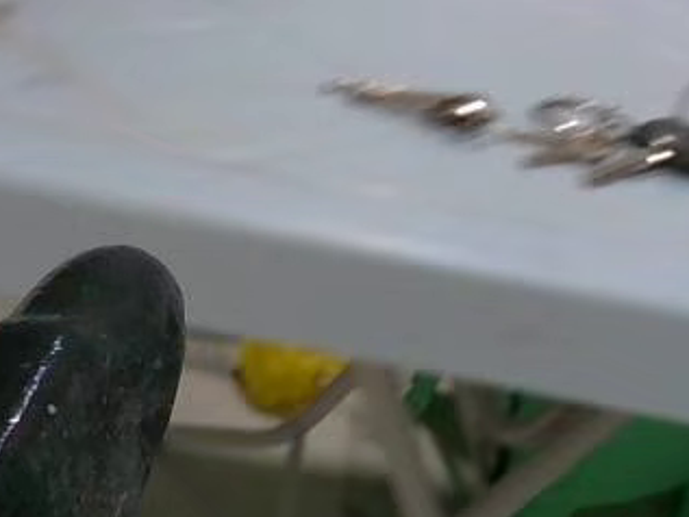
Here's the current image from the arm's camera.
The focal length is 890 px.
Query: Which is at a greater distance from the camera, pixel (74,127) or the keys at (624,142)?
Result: The keys at (624,142) is the more distant one.
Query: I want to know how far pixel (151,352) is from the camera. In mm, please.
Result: Looks like 91 millimetres.
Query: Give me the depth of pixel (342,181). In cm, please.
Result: Roughly 29.8 centimetres from the viewpoint.
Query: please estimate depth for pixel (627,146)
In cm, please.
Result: It's 36.5 centimetres away.
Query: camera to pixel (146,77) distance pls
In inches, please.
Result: Looks like 13.4 inches.
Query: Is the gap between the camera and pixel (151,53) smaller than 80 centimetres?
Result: yes
